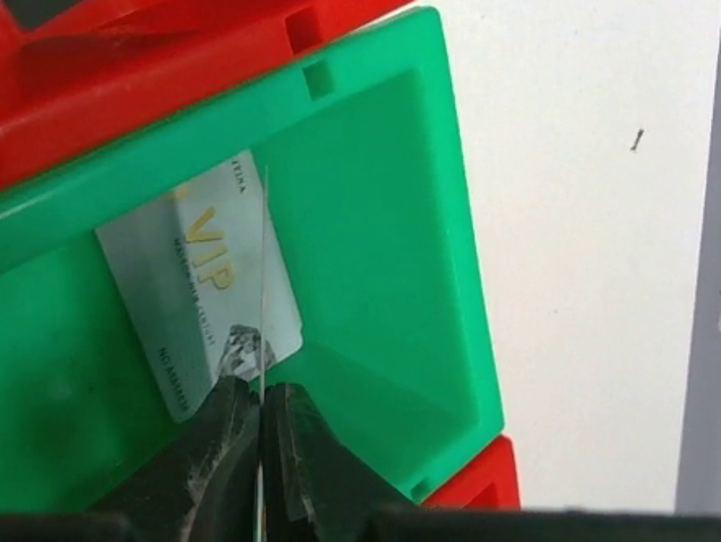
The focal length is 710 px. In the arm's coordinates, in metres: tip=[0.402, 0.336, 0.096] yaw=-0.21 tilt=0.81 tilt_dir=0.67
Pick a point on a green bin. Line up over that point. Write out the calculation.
Green bin: at (403, 204)
Spot straight below the gripper: (122, 301)
Error right in the picture ≈ 0.046 m
Error up in the picture ≈ 0.033 m
Picture right, in the arm's axes = (cos(yaw), sin(yaw)) = (cos(-0.21), sin(-0.21)) = (0.978, -0.208)
Picture up, in the arm's axes = (-sin(yaw), cos(yaw)) = (0.208, 0.978)
Move = error right × picture right + error up × picture up = 0.046 × (0.978, -0.208) + 0.033 × (0.208, 0.978) = (0.052, 0.023) m
New position = tip + move = (0.402, 0.336) + (0.052, 0.023) = (0.454, 0.359) m
Distance to move = √(0.052² + 0.023²) = 0.057 m
Lined up before the move (within 0.02 m)? 0.057 ≥ 0.02, so no
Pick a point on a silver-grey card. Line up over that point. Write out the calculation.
Silver-grey card: at (198, 278)
Spot straight below the gripper: (122, 301)
Error right in the picture ≈ 0.025 m
Error up in the picture ≈ 0.004 m
Picture right, in the arm's axes = (cos(yaw), sin(yaw)) = (cos(-0.21), sin(-0.21)) = (0.978, -0.208)
Picture up, in the arm's axes = (-sin(yaw), cos(yaw)) = (0.208, 0.978)
Move = error right × picture right + error up × picture up = 0.025 × (0.978, -0.208) + 0.004 × (0.208, 0.978) = (0.025, -0.001) m
New position = tip + move = (0.402, 0.336) + (0.025, -0.001) = (0.427, 0.335) m
Distance to move = √(0.025² + (-0.001)²) = 0.025 m
Lined up before the move (within 0.02 m)? 0.025 ≥ 0.02, so no
